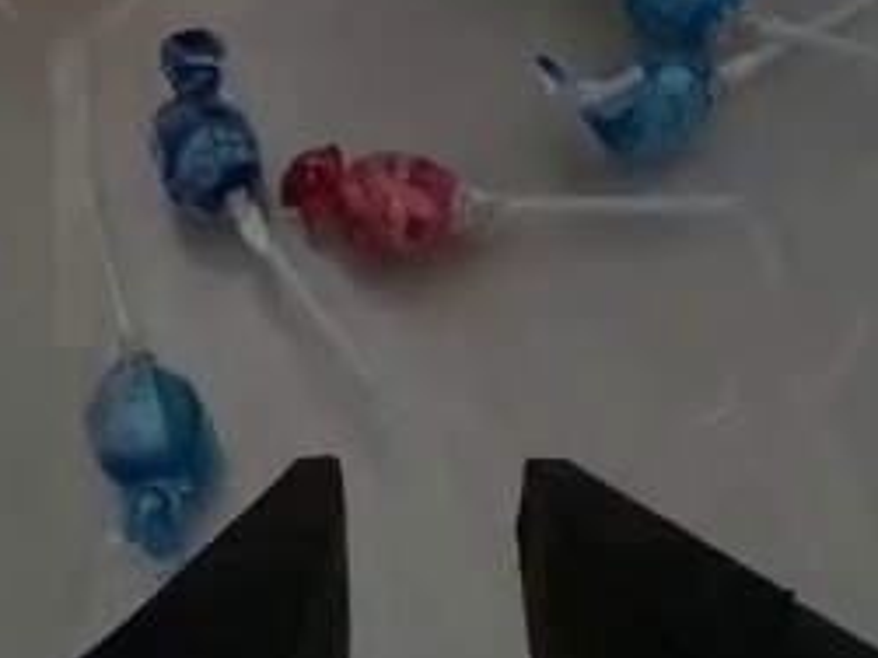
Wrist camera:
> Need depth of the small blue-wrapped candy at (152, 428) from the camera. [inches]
7.2 in.
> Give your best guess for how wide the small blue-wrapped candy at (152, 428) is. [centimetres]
1.9 cm.
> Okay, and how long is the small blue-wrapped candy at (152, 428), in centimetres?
3.1 cm.
